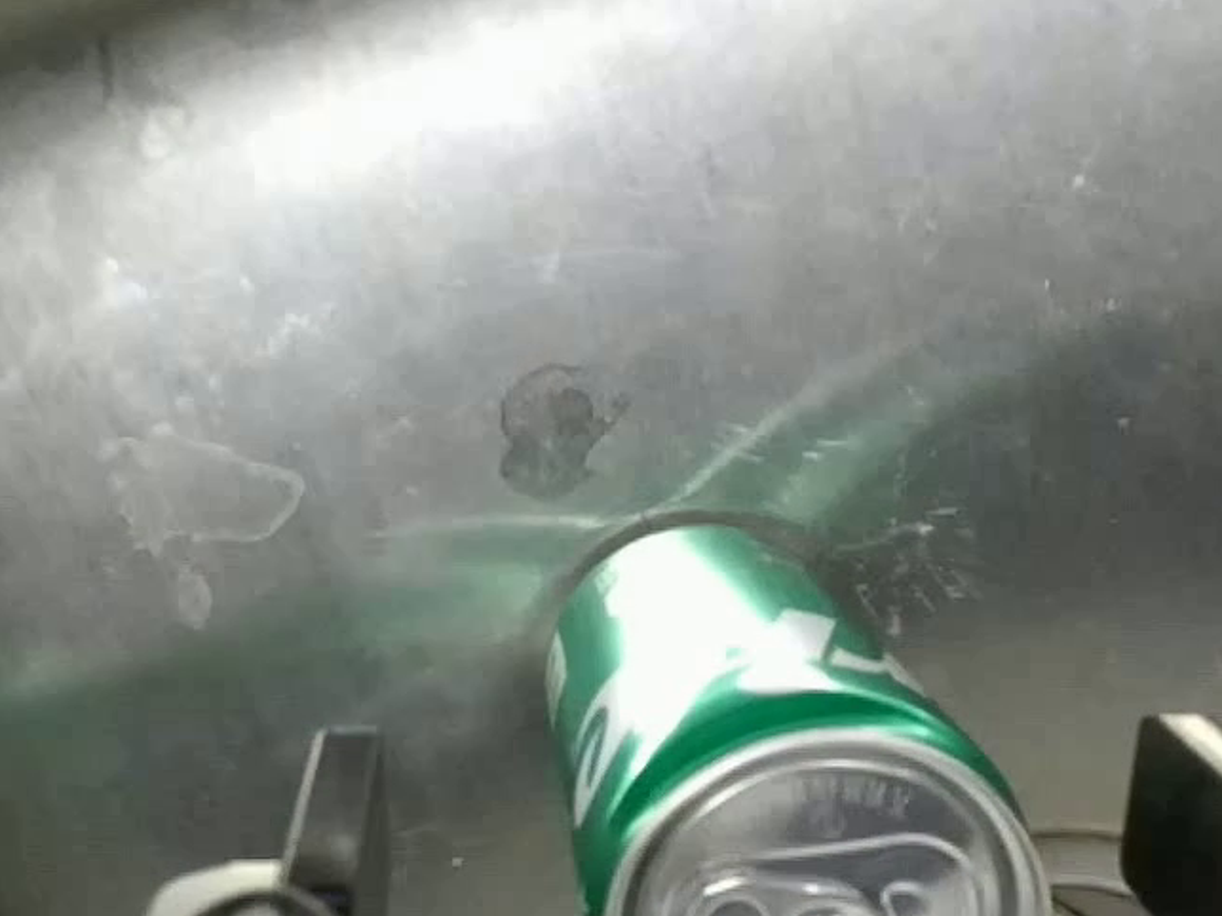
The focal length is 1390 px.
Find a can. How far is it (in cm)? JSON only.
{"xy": [690, 654], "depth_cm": 19.0}
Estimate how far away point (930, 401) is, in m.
0.251
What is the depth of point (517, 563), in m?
0.259
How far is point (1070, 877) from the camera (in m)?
0.284
